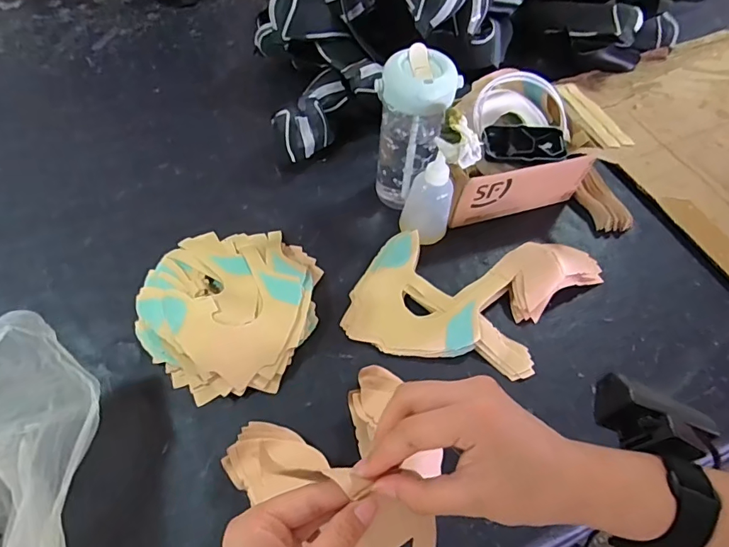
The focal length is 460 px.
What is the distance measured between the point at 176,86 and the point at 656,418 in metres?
0.831

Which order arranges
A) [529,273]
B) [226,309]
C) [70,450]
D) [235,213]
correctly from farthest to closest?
[235,213]
[529,273]
[226,309]
[70,450]

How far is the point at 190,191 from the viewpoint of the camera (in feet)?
2.239

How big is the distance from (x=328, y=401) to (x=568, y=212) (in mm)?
461

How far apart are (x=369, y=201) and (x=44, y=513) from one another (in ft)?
1.696

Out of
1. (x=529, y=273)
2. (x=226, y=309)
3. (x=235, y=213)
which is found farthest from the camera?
(x=235, y=213)

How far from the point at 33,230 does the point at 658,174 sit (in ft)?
3.047

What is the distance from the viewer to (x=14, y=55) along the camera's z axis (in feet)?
2.662

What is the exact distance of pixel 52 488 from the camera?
1.325ft

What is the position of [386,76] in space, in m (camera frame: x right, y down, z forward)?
(0.026, -0.228, 0.537)

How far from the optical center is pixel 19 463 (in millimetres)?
406

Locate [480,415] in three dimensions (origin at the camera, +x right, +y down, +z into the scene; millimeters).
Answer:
(58, 72, 234)

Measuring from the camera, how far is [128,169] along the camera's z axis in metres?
0.698

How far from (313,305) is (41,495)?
1.039ft

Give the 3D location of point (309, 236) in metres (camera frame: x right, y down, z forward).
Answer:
(-0.078, -0.052, 0.656)

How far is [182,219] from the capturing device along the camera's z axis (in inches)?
25.83

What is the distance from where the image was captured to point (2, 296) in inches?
22.98

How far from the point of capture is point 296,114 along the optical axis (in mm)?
656

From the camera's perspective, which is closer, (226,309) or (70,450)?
(70,450)

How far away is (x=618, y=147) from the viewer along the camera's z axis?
0.764 m

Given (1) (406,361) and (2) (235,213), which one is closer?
(1) (406,361)

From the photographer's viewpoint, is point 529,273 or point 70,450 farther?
point 529,273

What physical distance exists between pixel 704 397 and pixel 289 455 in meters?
0.497
